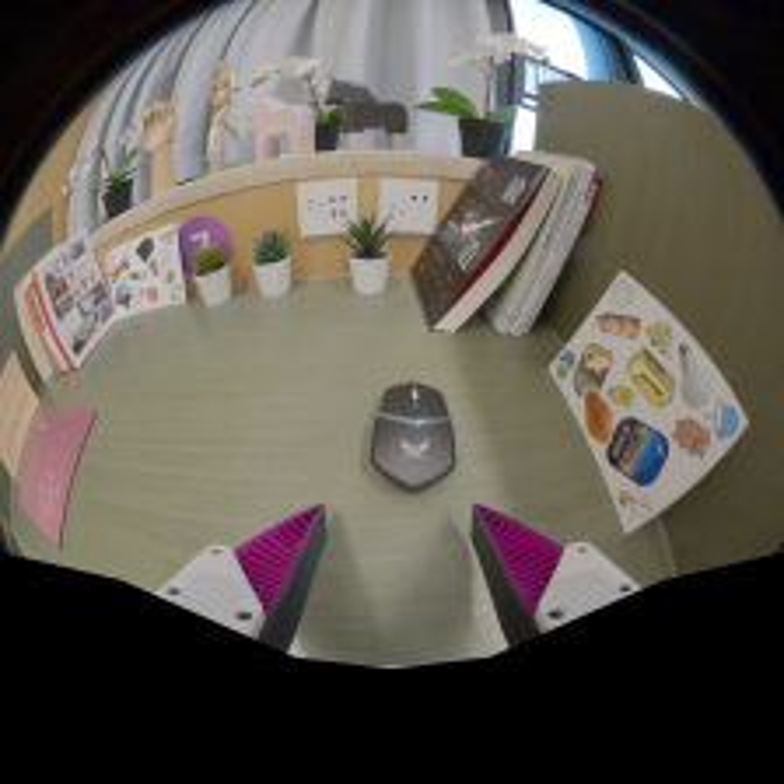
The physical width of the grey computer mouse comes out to 5.8 centimetres.
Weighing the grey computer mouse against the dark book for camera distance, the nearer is the grey computer mouse.
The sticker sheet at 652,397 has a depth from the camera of 19.2 centimetres.
